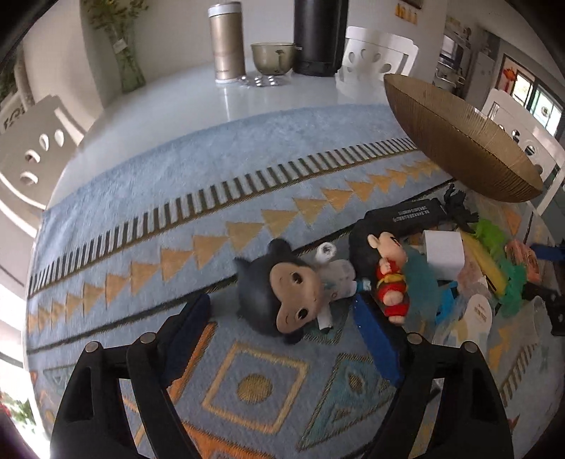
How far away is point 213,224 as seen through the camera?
5.88 inches

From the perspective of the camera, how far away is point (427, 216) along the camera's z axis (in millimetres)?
142

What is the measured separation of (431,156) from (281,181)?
16.1cm

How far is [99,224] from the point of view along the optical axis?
15.0 centimetres

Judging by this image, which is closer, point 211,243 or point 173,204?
point 211,243

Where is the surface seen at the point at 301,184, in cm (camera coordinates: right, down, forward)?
(1.7, -4.2, 17.3)

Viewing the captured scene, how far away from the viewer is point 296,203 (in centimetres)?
16.0

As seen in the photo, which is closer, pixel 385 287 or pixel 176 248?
pixel 385 287

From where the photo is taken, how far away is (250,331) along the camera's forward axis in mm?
109

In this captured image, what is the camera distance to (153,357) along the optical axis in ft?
0.198

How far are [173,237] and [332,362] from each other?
131mm

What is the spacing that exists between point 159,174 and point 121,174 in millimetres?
59

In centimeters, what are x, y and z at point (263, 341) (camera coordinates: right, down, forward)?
(-0.9, 5.6, 10.6)

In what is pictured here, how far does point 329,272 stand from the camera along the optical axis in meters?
0.105

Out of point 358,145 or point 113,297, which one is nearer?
point 113,297

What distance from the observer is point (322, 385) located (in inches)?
3.60

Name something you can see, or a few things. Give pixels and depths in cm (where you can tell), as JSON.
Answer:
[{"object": "white cube", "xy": [442, 257], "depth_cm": 10.2}, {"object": "metal flask", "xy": [227, 42]}, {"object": "big-headed figurine", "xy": [282, 293], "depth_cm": 8.5}]

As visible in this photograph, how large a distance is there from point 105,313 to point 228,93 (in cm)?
37.1
